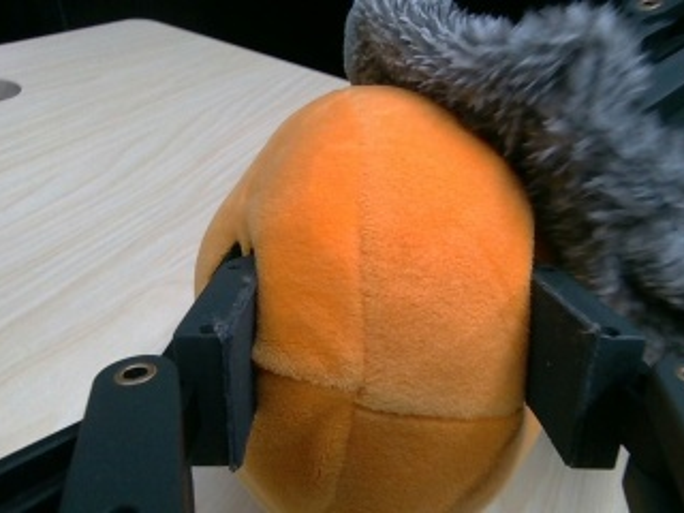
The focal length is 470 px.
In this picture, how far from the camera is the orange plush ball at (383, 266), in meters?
The camera is 0.081 m from the orange plush ball at (383, 266).
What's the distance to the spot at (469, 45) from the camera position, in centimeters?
Looks like 10.1 cm.
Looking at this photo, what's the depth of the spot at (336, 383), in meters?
It's roughly 0.079 m from the lens.
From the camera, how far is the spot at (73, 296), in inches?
8.7 in, roughly.
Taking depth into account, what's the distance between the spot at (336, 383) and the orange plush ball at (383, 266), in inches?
0.9 in
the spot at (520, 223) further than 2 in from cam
Yep
